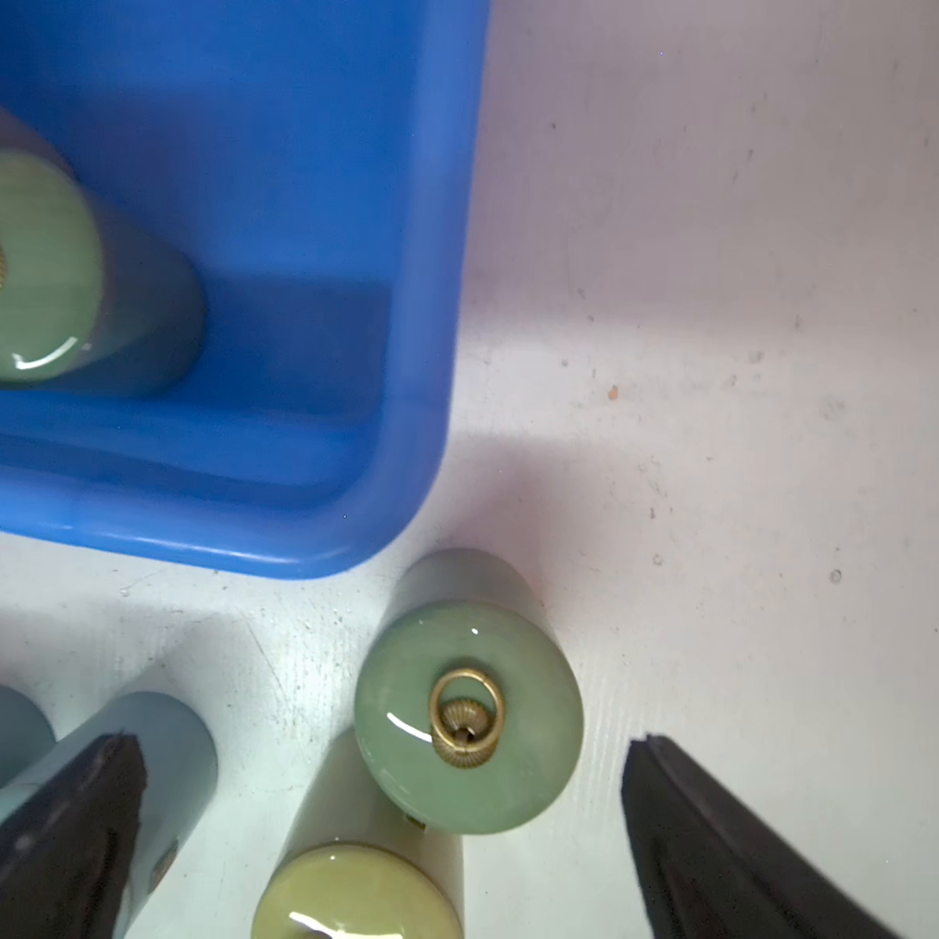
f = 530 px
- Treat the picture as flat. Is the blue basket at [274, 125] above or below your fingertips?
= above
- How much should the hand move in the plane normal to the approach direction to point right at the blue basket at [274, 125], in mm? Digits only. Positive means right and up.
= -62, 113
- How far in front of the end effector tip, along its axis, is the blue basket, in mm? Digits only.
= 241
